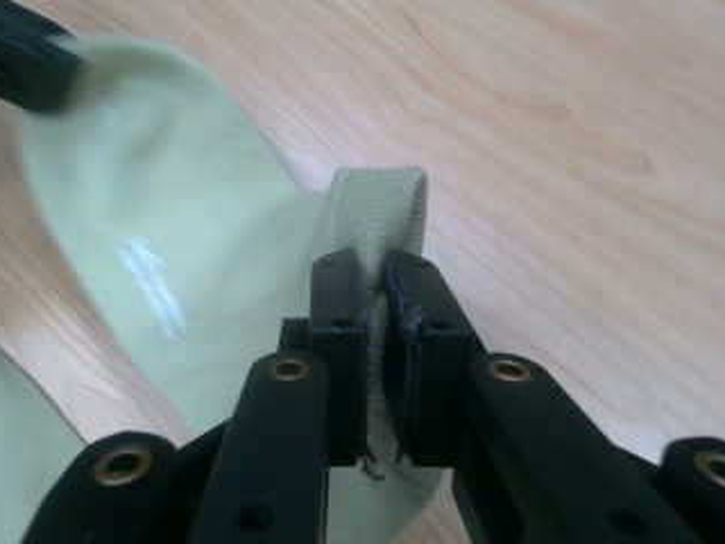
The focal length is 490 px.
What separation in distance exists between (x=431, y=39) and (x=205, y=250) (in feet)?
0.515

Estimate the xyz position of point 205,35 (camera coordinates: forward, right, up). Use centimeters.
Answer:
(24.2, -8.0, 12.0)

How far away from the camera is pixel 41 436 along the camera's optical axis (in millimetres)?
162

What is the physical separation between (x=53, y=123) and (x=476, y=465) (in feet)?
0.538

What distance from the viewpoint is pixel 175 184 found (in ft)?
0.561

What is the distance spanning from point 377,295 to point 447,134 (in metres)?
0.139

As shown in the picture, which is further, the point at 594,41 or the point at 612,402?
the point at 594,41

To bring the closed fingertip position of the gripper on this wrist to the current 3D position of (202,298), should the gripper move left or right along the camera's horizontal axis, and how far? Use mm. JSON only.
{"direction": "left", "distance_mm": 52}

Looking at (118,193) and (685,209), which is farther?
(685,209)

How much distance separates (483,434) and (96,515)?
4.6 cm

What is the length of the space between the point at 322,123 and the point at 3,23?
12.2cm

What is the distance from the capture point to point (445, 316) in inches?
3.12

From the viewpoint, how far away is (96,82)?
156 millimetres

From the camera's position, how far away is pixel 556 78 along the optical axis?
0.234 m

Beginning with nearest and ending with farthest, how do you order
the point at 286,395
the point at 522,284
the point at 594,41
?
the point at 286,395 → the point at 522,284 → the point at 594,41

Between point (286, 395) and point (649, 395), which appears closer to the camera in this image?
point (286, 395)

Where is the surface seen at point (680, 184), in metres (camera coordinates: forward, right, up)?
(0.211, 0.129, 0.036)

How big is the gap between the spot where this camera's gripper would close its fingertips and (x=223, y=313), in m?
0.061

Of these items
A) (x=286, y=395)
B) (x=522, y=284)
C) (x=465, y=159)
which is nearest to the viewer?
(x=286, y=395)

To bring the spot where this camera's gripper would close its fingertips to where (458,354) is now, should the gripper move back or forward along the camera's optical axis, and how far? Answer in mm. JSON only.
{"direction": "back", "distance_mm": 38}

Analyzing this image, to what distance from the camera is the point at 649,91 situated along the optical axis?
0.760 ft

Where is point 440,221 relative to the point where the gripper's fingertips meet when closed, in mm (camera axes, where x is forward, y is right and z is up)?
(89, 32, 27)

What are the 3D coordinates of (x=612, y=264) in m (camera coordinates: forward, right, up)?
(0.196, 0.095, 0.003)

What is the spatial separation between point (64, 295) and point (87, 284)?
0.098 ft

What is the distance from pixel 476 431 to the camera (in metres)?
0.069

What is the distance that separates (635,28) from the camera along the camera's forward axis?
0.814 ft

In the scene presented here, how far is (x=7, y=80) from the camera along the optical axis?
143 mm
